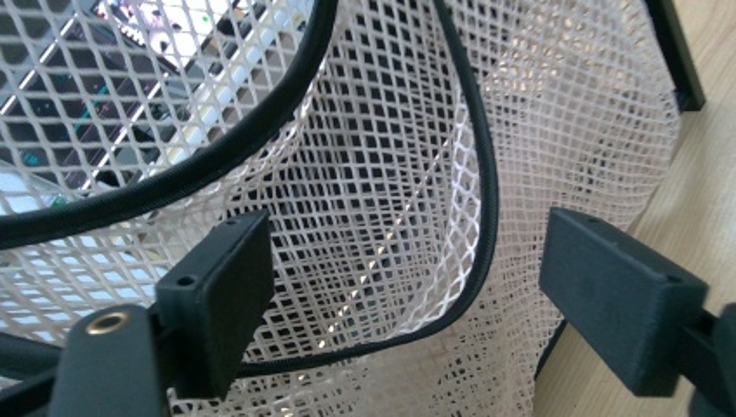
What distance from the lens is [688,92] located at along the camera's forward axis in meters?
0.26

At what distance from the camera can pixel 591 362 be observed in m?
0.23

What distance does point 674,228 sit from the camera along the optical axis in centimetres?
23.8

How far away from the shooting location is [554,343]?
0.822 ft

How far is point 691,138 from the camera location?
0.26 metres

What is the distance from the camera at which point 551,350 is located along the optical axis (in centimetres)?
25.0

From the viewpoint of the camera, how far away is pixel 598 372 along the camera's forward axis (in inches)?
8.97

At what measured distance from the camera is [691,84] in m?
0.25
